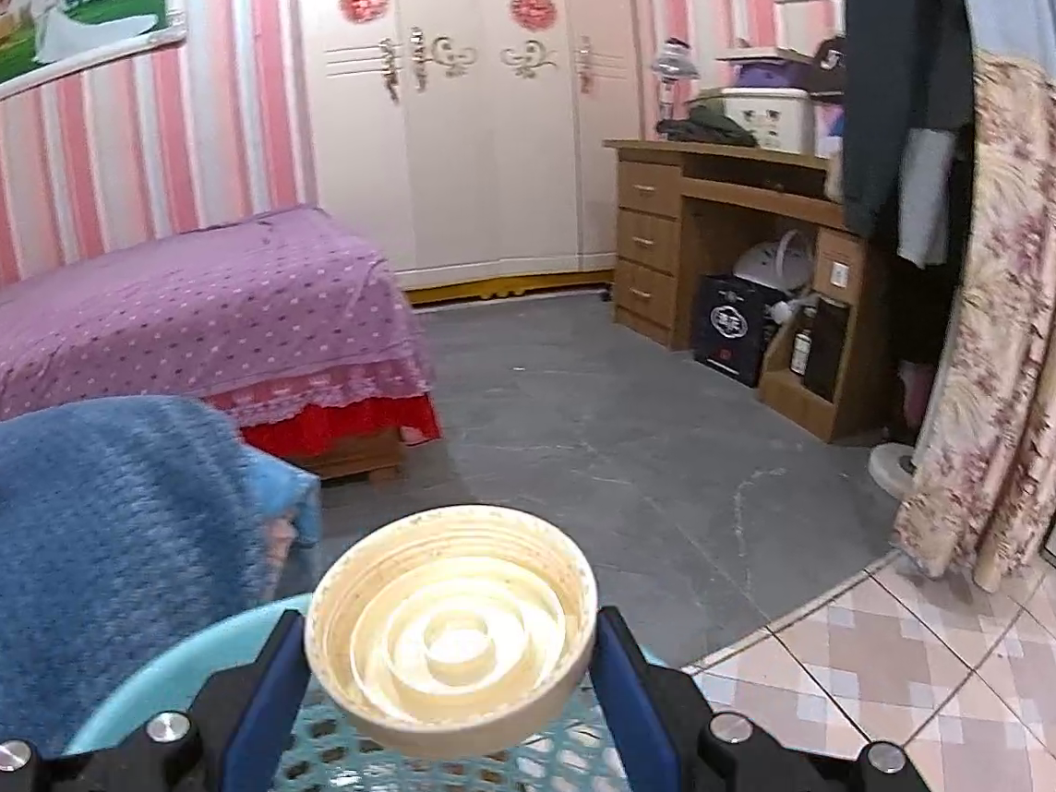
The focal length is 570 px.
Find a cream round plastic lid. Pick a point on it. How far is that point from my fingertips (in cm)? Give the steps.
Where the fingertips would meet: pixel (451, 624), depth ~ 12.9 cm
Cream round plastic lid: pixel (452, 626), depth ~ 11.6 cm
Ahead = object depth - fingertip depth = 11.6 - 12.9 = -1.3 cm
Right of the fingertips ~ 0.0 cm
Down from the fingertips ~ -0.3 cm
Straight-line distance = sqrt(ahead**2 + right**2 + down**2) = sqrt((-1.3)**2 + 0.0**2 + (-0.3)**2) = 1.3 cm
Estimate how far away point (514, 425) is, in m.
1.449
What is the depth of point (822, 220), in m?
1.078
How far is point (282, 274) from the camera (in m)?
0.954
